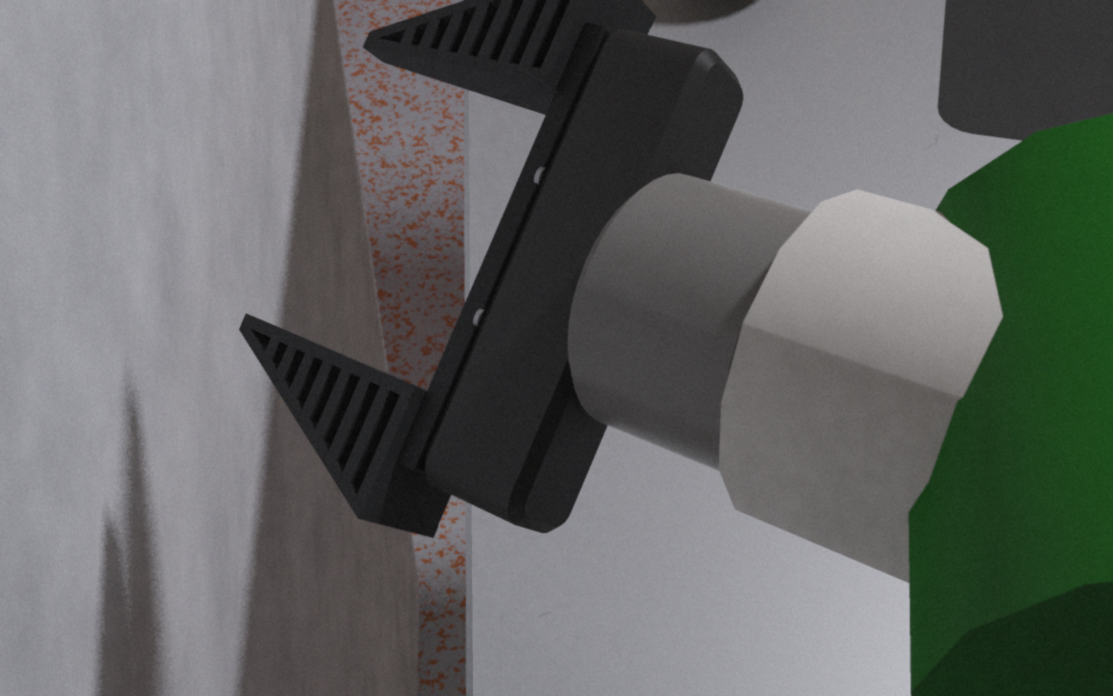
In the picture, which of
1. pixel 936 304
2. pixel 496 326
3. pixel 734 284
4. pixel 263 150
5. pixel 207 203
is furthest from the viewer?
pixel 263 150

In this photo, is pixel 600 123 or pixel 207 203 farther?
pixel 207 203

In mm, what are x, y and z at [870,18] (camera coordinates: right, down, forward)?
(133, -139, 600)

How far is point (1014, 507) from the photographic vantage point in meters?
0.210

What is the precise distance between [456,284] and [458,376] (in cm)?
144.0

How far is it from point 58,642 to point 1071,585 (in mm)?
239

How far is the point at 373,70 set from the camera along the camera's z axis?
2031 millimetres

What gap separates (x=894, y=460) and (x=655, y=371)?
0.053 meters

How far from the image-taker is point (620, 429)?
11.68 inches

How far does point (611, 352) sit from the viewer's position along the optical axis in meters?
0.278

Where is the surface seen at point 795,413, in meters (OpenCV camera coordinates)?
(0.042, 0.012, 0.249)

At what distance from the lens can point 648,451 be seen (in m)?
0.447

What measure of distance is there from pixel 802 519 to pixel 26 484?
0.570 ft

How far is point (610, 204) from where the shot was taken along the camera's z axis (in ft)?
0.984

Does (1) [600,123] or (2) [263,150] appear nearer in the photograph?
(1) [600,123]

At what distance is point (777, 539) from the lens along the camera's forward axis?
424mm

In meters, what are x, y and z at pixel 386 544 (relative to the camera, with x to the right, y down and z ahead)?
(-0.135, 0.156, 1.130)

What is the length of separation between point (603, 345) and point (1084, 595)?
11.1 centimetres

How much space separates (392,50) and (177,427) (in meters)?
0.171

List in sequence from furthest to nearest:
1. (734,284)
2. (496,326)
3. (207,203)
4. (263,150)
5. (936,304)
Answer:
(263,150) > (207,203) > (496,326) > (734,284) > (936,304)

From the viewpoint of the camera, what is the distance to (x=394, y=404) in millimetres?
316

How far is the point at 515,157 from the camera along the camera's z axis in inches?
21.33
